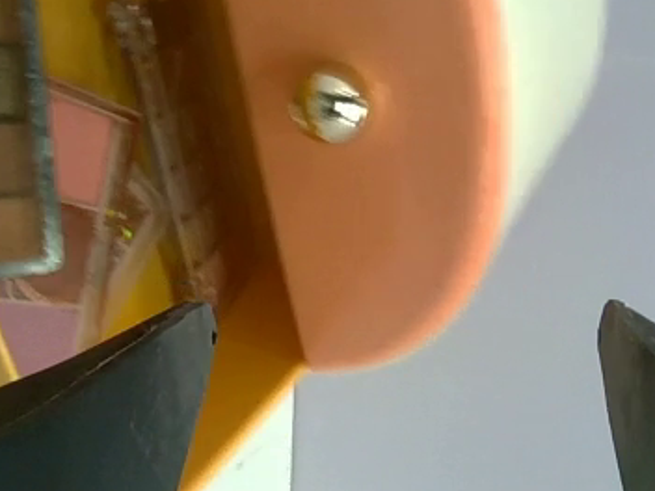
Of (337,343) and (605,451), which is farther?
(605,451)

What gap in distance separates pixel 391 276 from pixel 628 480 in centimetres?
12.3

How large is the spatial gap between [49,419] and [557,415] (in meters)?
0.453

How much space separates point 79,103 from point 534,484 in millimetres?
407

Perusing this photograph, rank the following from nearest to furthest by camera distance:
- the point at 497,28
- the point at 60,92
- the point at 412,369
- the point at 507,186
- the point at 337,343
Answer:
1. the point at 497,28
2. the point at 507,186
3. the point at 60,92
4. the point at 337,343
5. the point at 412,369

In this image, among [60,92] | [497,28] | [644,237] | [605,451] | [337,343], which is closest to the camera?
[497,28]

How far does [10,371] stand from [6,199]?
67mm

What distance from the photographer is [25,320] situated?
0.242 metres

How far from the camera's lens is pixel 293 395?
0.600 meters

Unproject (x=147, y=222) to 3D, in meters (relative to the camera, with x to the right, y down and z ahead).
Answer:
(-0.069, -0.009, 0.298)

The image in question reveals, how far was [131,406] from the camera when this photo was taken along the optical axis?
11.6cm

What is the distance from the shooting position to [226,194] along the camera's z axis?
316 millimetres

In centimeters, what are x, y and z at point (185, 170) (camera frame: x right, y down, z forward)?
(-5.5, -3.0, 29.7)

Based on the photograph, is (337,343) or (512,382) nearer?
(337,343)

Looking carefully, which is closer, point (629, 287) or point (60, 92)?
point (60, 92)

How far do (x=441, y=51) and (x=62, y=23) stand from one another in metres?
0.139

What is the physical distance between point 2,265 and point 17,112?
1.73 inches

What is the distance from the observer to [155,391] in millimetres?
125

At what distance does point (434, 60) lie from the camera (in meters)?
0.193

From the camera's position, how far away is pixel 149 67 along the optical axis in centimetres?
27.5

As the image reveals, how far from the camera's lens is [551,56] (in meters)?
0.246

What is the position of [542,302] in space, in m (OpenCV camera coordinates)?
(0.148, 0.039, 0.487)

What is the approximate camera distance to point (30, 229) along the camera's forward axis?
22.8 cm
